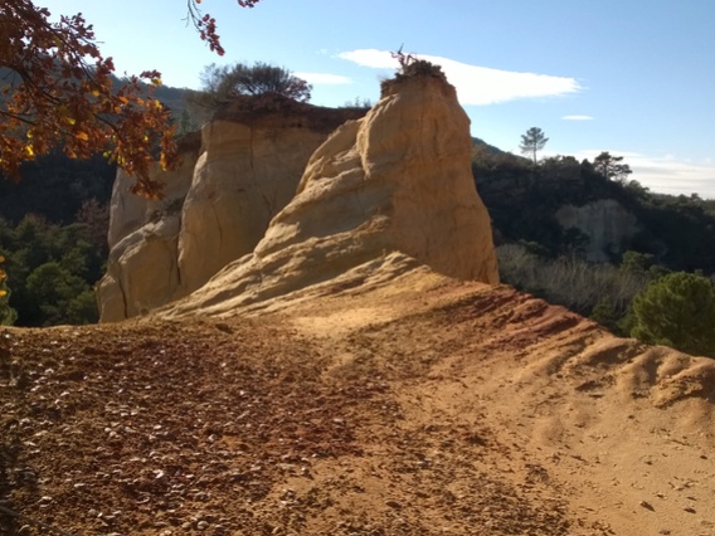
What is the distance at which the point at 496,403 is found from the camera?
707cm

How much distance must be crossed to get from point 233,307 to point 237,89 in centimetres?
1521

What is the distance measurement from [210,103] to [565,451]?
72.6 ft

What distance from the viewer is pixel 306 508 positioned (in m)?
4.74

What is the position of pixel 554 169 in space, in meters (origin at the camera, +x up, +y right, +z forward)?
(8.12, 16.18, 66.43)

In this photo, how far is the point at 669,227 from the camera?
202ft

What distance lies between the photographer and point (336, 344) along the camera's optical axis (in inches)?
337

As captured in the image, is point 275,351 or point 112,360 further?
point 275,351

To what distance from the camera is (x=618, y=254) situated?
58119mm

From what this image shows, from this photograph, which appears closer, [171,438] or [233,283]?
[171,438]

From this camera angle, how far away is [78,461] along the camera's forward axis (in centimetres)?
484

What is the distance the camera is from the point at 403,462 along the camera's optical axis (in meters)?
5.65

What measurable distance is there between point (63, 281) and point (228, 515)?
28896 millimetres

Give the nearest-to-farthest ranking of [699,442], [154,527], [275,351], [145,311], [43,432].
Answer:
[154,527] < [43,432] < [699,442] < [275,351] < [145,311]

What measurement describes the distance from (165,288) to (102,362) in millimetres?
14555

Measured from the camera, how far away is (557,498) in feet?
17.6

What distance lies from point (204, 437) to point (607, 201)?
59391 millimetres

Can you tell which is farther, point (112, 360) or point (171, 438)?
point (112, 360)

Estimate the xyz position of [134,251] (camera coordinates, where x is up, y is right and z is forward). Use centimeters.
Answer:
(45, -595, 2185)

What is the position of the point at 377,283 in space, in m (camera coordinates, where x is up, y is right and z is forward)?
(-0.22, 0.27, 11.25)

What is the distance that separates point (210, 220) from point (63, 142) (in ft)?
44.4

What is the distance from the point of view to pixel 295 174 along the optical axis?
20.4 metres

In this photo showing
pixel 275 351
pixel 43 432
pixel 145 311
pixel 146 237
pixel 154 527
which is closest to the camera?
pixel 154 527
